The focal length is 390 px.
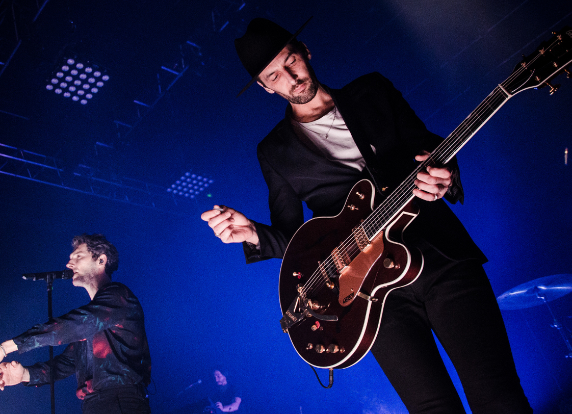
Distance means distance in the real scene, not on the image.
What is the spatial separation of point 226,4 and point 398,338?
20.2ft

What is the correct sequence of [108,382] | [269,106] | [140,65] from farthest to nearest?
1. [269,106]
2. [140,65]
3. [108,382]

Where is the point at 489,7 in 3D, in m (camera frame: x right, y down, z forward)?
(3.30, -3.24, 6.48)

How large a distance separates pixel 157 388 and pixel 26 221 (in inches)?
173

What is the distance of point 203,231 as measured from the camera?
961 centimetres

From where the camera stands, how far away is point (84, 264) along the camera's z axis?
166 inches

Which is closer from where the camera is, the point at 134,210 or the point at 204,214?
the point at 204,214

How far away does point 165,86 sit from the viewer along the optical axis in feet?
23.0

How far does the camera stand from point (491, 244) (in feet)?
23.7

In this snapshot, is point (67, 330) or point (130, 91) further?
point (130, 91)

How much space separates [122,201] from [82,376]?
5.75 m

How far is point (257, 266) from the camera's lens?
914 cm

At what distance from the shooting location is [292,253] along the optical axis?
7.15 ft

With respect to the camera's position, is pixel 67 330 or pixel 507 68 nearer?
pixel 67 330

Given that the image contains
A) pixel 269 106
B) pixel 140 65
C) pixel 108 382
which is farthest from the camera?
pixel 269 106

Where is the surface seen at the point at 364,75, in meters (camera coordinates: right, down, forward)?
(0.46, -0.77, 2.30)

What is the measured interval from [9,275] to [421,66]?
8.53m

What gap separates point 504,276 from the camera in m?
7.09

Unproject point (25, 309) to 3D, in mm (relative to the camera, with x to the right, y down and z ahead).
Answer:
(-4753, 1863, 6875)

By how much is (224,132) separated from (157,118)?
1.38 meters

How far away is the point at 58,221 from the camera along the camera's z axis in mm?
8372

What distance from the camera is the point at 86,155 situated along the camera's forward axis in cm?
771

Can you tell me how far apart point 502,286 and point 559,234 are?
4.22ft
